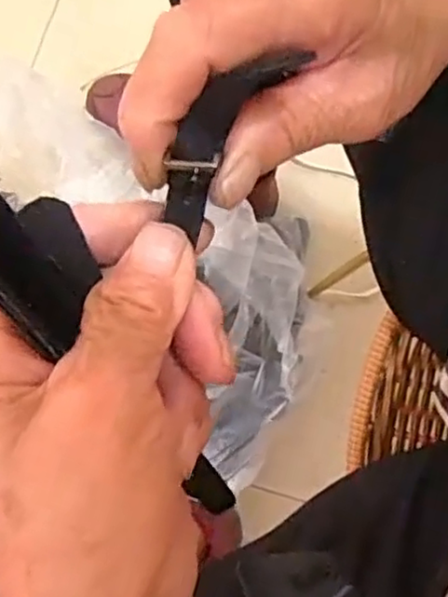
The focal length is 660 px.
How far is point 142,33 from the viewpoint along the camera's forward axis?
0.838 m

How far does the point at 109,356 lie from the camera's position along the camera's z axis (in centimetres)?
14.7

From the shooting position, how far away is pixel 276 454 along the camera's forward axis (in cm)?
71.6

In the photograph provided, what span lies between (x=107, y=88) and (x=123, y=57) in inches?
5.24

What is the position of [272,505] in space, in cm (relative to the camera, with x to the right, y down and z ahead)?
(4.6, 21.2, 69.3)

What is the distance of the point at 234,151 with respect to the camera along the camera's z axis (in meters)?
0.178

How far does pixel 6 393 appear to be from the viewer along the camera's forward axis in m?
0.147

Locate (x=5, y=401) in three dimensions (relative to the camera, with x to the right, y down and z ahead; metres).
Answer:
(-0.050, 0.023, 0.146)

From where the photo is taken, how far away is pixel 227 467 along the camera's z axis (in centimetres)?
59.3

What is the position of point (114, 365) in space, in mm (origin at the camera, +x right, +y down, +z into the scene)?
(-25, 15, 146)

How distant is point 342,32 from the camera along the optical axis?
170 millimetres

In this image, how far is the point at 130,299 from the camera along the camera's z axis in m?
0.157

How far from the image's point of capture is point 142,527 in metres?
0.143
